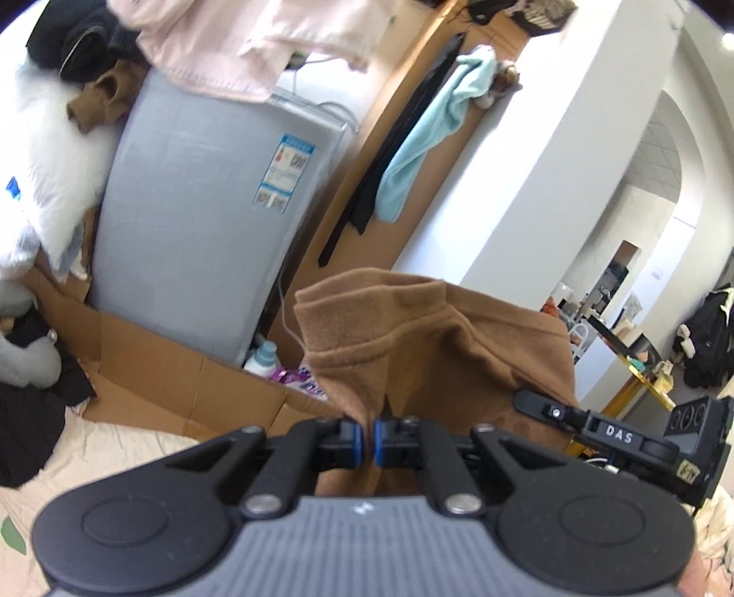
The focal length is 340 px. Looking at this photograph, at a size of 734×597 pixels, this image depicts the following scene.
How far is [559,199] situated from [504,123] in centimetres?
24.8

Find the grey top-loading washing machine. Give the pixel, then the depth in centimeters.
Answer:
(201,220), 56.9 centimeters

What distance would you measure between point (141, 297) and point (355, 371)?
0.686 metres

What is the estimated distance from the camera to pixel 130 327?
624 mm

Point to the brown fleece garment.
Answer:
(440, 340)

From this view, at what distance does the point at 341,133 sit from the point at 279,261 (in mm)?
285

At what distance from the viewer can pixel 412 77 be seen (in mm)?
690

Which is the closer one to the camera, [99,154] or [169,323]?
[99,154]

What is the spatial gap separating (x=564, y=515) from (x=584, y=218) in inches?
29.38

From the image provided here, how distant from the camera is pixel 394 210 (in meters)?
0.822

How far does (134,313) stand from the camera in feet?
2.072

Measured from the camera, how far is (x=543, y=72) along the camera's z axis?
55.0cm

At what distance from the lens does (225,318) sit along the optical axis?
0.694 m

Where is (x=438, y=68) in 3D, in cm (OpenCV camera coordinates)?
(18.5, -62.6, 65.3)

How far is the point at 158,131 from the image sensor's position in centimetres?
46.2

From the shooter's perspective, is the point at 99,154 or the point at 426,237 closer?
the point at 99,154

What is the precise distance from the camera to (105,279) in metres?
0.581

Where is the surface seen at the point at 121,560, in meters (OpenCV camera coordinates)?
(-0.040, 0.040, 0.034)

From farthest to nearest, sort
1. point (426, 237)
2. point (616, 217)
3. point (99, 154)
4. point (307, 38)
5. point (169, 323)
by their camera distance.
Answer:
point (616, 217) > point (426, 237) > point (169, 323) > point (99, 154) > point (307, 38)
